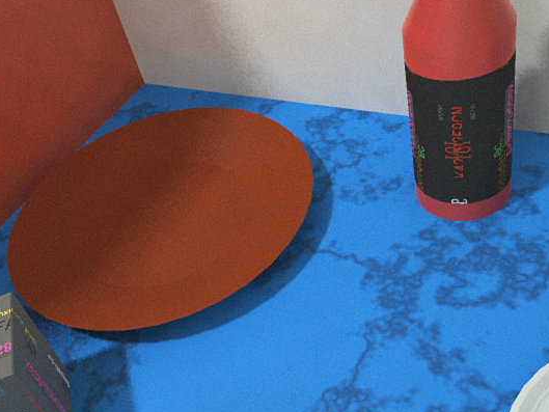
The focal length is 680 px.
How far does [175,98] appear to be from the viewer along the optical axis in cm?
62.8

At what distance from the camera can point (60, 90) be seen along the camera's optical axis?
0.569 m

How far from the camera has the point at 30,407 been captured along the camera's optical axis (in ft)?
1.107

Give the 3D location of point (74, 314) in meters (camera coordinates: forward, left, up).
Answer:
(0.423, 0.129, -0.070)

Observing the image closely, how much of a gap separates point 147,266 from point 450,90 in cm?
22.7

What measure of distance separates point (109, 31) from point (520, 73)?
0.348 m

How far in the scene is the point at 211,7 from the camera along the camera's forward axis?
553 mm

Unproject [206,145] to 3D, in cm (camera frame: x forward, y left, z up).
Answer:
(54.6, 5.6, 4.9)

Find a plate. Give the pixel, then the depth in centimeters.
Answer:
[160,218], 49.9 centimeters

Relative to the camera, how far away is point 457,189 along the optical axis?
42.6 cm

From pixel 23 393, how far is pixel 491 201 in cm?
29.7

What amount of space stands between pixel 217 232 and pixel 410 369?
0.168 meters

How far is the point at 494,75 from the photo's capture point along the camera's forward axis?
375 mm

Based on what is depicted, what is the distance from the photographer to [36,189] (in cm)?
52.9

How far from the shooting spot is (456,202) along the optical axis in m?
0.434
